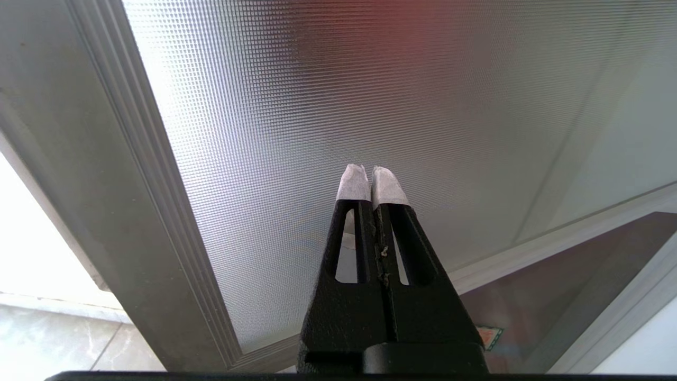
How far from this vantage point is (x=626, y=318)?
524 mm

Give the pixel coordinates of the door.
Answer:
(328, 106)

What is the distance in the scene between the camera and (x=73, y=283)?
1123 millimetres

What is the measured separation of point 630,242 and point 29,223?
134.0 centimetres

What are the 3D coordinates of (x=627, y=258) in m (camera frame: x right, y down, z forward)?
(0.396, 0.090, 0.463)

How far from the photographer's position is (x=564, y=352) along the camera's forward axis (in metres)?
0.628

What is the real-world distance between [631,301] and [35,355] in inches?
64.08

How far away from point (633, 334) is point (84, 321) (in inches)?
61.64

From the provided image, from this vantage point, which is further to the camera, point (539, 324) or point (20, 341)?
point (20, 341)

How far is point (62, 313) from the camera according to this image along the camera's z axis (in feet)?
4.073

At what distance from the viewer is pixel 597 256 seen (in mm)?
473

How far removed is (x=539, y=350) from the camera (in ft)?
2.099

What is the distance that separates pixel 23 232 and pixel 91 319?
42.8 centimetres

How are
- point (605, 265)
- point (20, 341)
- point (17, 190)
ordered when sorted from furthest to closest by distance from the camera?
point (20, 341) > point (17, 190) > point (605, 265)

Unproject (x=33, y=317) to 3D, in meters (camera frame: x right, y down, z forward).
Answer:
(-1.105, 0.449, 1.231)

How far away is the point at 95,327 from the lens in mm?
1211

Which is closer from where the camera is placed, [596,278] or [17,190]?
[596,278]

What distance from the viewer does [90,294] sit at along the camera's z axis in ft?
3.793
